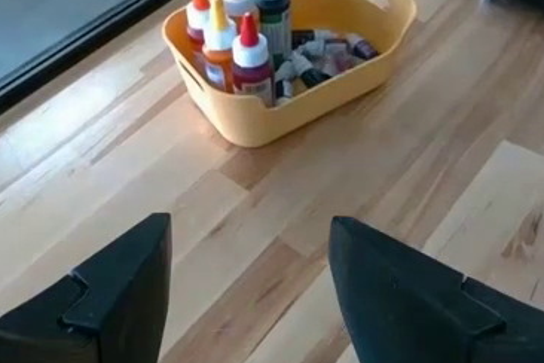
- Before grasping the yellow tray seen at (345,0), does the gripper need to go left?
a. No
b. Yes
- a
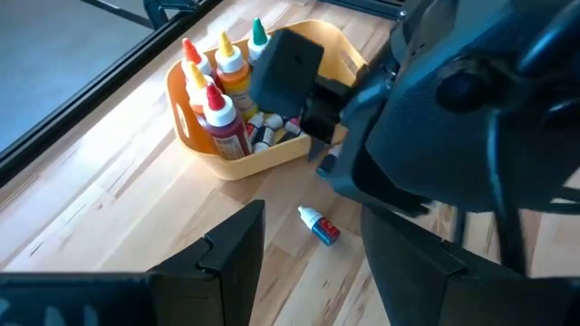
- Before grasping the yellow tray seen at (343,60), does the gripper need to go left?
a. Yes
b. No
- b
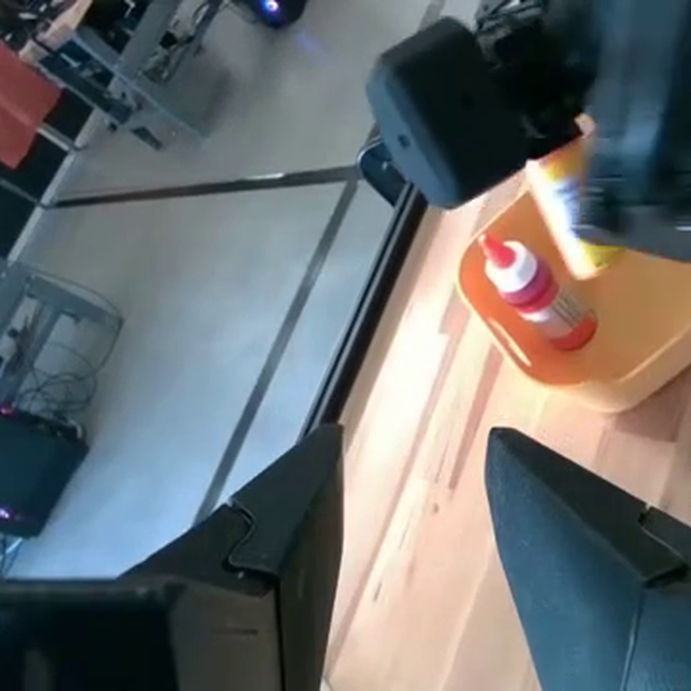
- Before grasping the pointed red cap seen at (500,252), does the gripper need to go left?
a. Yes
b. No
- b
